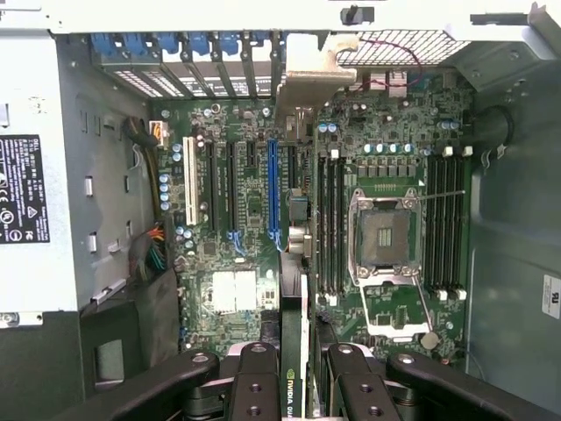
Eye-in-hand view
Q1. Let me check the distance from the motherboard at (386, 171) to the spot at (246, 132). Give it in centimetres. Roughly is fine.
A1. roughly 15 centimetres

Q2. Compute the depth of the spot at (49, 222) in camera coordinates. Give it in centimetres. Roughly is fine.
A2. roughly 20 centimetres

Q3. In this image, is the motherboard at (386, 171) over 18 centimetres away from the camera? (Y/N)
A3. Y

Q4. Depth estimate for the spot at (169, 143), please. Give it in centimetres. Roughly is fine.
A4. roughly 34 centimetres

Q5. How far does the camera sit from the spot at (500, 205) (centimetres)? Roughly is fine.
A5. roughly 32 centimetres

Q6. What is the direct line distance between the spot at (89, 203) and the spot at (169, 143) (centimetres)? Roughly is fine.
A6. roughly 13 centimetres

